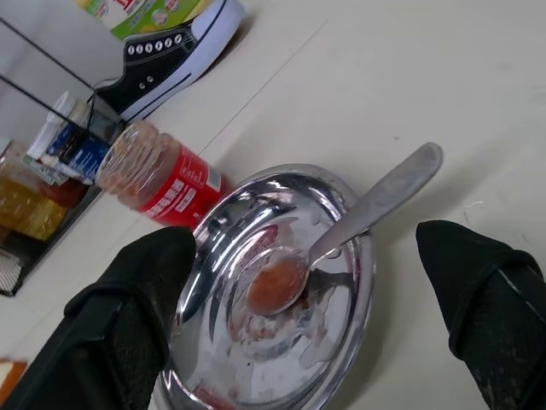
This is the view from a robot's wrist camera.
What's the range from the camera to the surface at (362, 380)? Roughly 5 inches from the viewpoint.
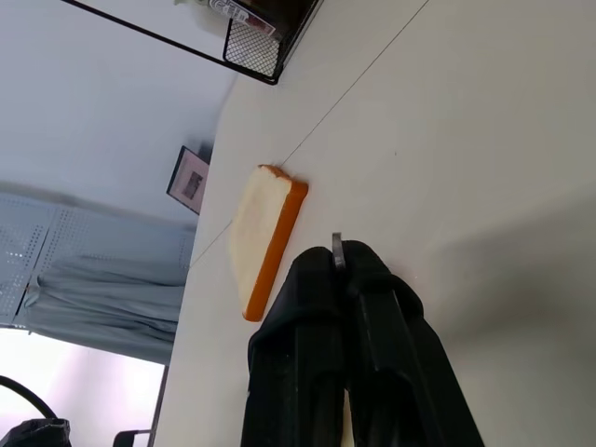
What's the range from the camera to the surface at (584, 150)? Roughly 4 inches from the viewpoint.
